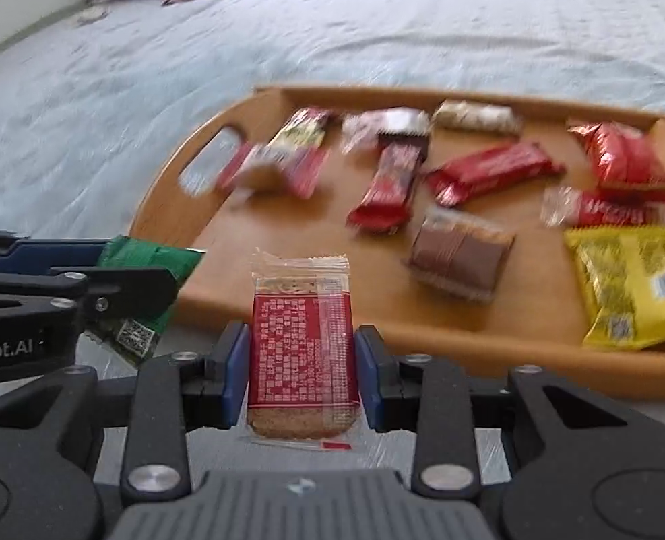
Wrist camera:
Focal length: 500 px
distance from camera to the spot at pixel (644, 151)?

259 millimeters

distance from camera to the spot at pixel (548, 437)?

67 millimeters

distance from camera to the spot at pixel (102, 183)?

349 millimeters

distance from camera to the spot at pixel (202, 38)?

654 millimeters

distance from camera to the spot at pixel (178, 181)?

304 millimeters

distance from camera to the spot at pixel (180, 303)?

240 millimeters

